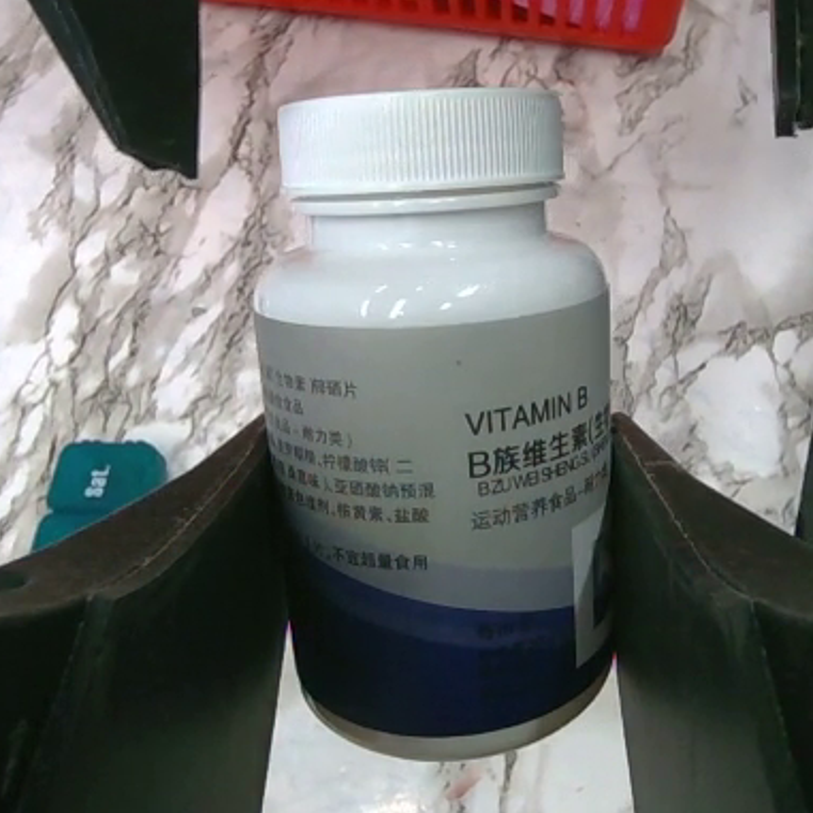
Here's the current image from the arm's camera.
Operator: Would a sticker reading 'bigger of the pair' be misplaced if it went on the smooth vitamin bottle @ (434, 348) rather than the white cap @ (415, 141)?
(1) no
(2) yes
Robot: 1
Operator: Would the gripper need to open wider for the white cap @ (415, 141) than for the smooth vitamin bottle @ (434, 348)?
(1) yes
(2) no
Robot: 2
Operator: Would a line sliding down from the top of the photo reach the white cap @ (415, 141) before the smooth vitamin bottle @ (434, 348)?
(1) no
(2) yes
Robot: 2
